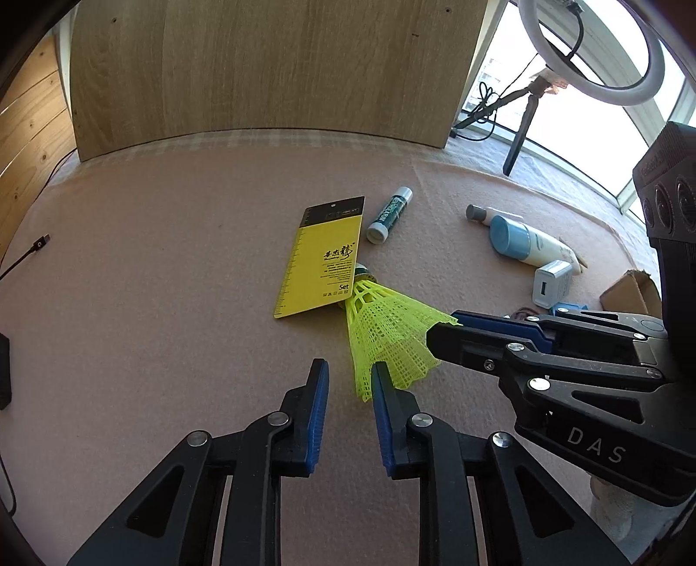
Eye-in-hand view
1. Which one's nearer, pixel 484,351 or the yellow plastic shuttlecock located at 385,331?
pixel 484,351
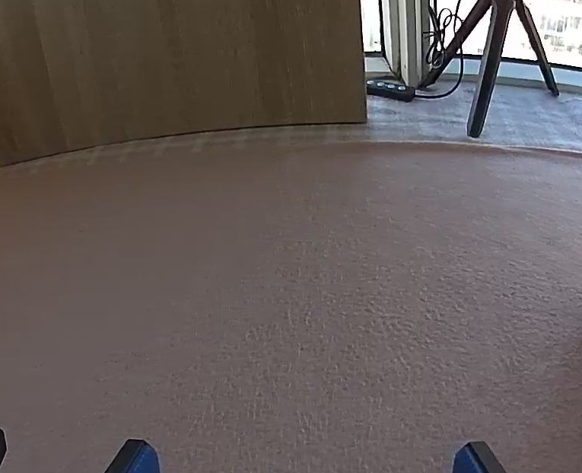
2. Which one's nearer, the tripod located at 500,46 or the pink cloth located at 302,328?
the pink cloth
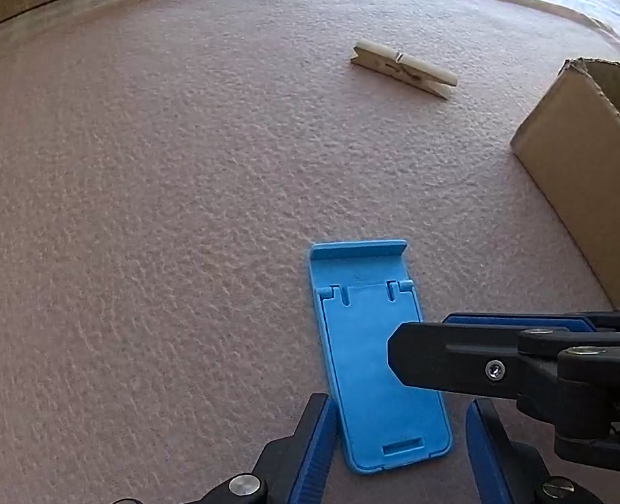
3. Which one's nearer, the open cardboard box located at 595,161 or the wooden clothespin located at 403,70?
the open cardboard box
